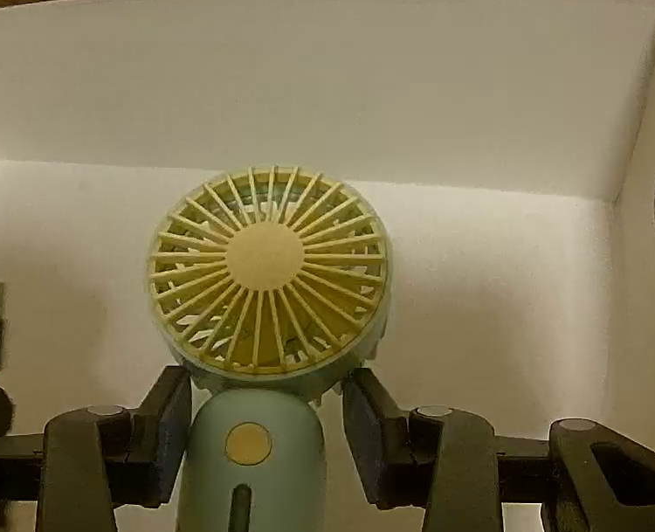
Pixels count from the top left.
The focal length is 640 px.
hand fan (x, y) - (271, 285)
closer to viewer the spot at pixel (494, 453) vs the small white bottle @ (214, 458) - Not in view
